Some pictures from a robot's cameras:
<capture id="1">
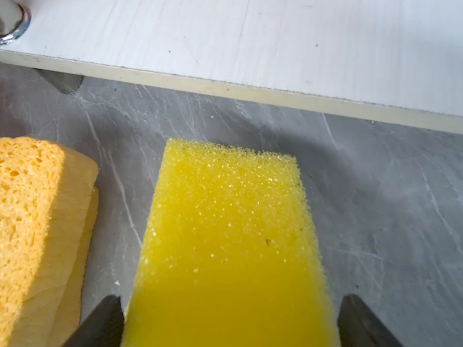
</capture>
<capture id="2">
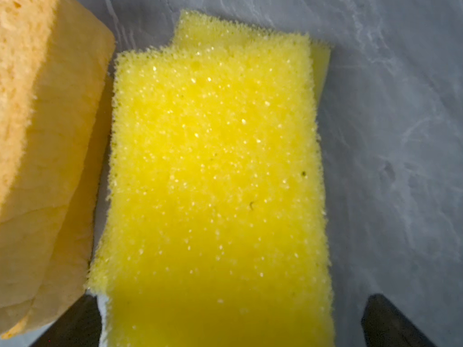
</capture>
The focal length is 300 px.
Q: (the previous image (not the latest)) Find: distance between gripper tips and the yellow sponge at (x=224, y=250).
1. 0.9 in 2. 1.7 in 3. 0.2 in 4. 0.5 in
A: 1
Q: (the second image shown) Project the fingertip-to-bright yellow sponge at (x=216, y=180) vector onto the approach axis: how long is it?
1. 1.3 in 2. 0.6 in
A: 2
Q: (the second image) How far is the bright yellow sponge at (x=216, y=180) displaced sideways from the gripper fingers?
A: Left by 0.2 in.
